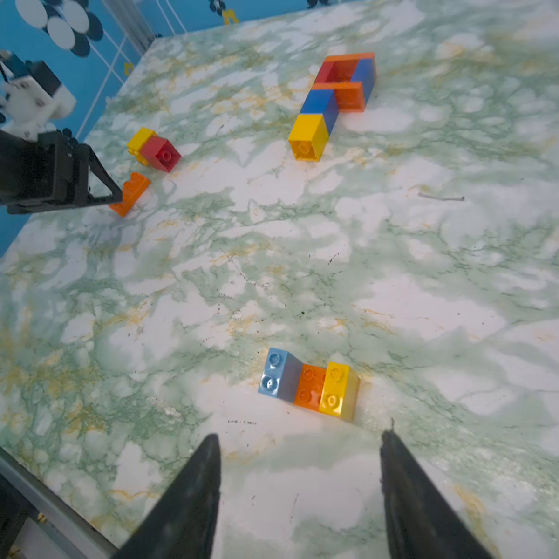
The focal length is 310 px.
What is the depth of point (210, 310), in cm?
33.1
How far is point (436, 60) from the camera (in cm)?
38.8
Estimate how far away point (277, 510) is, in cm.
23.5
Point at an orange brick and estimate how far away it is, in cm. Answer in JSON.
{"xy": [312, 377], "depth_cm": 24.9}
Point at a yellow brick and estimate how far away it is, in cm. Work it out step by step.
Pixel: (309, 134)
Opposite edges: (289, 137), (328, 137)
Size in the image = 328 - 289 = 39 px
Actual size ≈ 4.8 cm
Distance = focal length * actual size / size in the image = 310 * 4.8 / 39 = 38.2 cm
